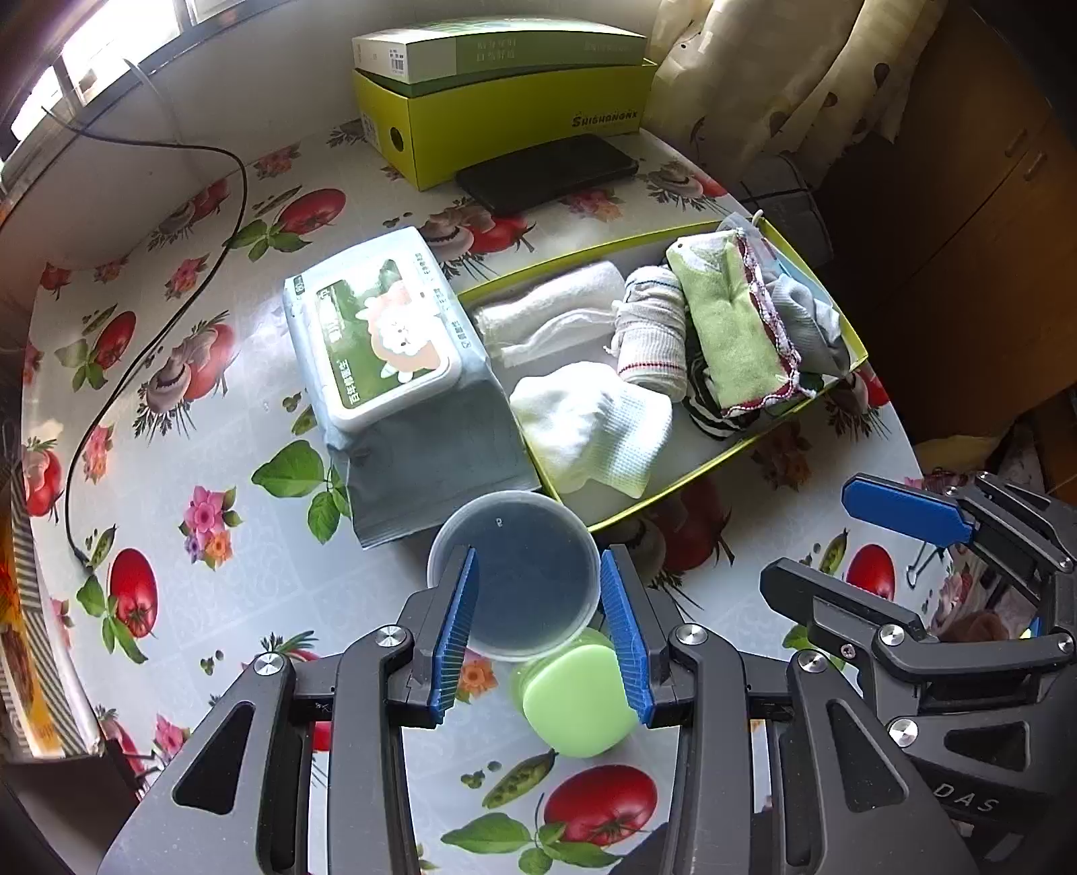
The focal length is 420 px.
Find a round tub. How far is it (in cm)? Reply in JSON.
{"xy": [515, 583], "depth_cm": 16.2}
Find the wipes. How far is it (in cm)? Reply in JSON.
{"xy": [388, 344], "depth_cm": 17.7}
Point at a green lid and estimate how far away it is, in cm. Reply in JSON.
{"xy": [579, 697], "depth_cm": 14.6}
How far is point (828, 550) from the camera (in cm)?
23.3
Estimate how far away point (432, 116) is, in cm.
23.5
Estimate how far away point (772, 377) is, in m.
0.201
